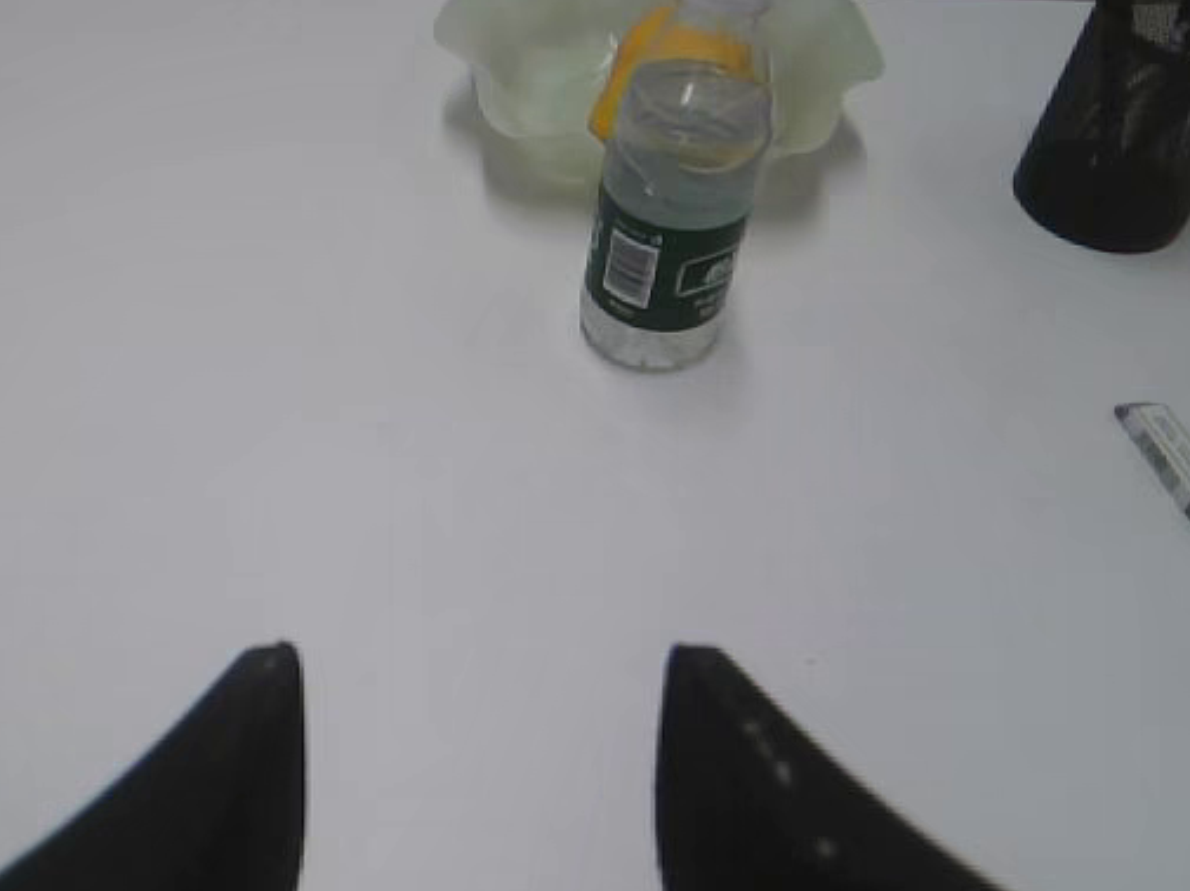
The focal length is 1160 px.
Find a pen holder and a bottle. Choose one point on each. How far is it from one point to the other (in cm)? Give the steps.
Pen holder: at (1108, 175), depth ~ 51.9 cm
Bottle: at (691, 140), depth ~ 40.2 cm
Difference in the image plane ~ 20.9 cm
Depth difference = 51.9 - 40.2 = 11.7 cm
Total distance = sqrt(difference in the image plane**2 + depth difference**2) = sqrt(20.9**2 + 11.7**2) = 24.0 cm
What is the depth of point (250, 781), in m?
0.095
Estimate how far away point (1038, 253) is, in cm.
53.7
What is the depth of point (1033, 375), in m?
0.485
